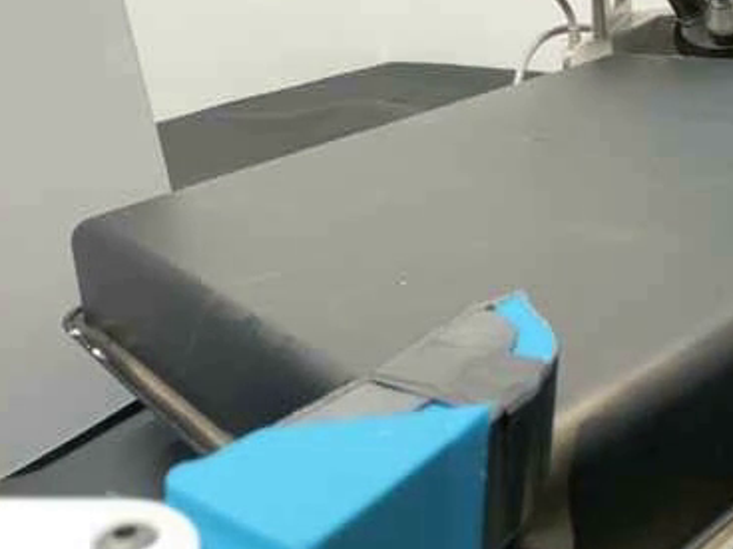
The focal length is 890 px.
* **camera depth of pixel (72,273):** 39 centimetres
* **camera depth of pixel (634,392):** 16 centimetres
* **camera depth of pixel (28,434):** 39 centimetres
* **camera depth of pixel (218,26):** 113 centimetres
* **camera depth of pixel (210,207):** 34 centimetres
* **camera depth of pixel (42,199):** 38 centimetres
